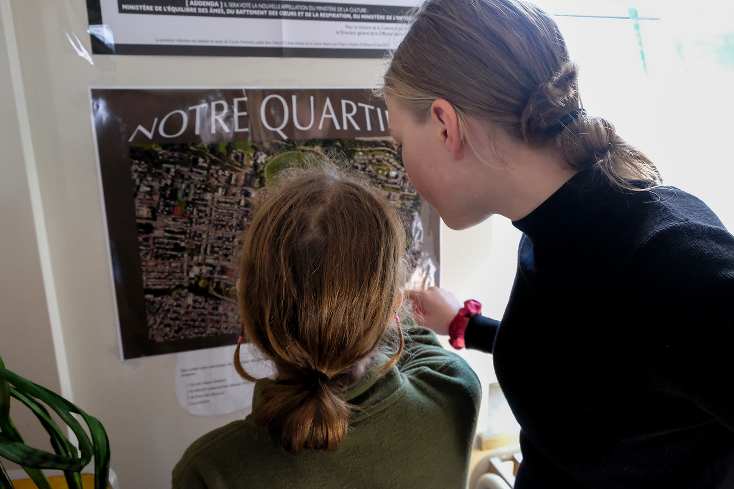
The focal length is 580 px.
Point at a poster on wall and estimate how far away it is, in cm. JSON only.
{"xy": [214, 190], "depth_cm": 92.8}
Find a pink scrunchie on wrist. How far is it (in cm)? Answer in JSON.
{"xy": [462, 322], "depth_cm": 96.1}
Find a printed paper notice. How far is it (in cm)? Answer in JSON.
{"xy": [217, 380], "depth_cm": 100.7}
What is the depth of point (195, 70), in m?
0.885
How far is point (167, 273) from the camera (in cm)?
93.1
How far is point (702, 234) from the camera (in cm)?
57.8
